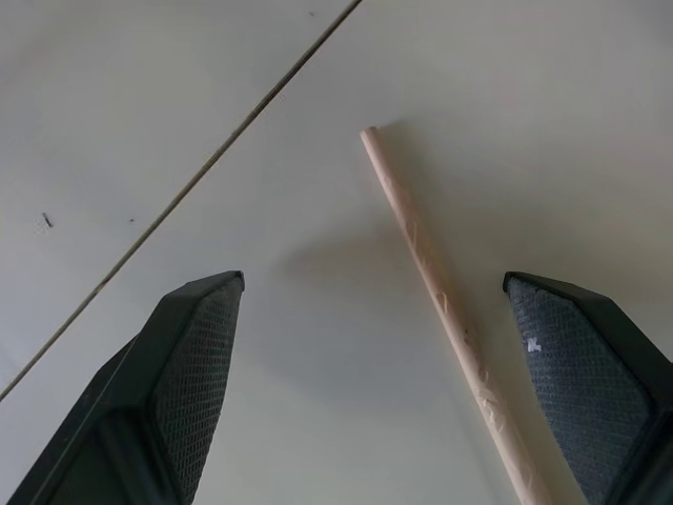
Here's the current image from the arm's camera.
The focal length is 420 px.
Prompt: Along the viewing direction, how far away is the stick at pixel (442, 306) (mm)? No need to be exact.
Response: 107 mm

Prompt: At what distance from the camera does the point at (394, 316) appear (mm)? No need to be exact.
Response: 110 mm

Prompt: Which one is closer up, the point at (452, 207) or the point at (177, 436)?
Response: the point at (177, 436)

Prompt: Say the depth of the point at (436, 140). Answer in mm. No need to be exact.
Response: 108 mm

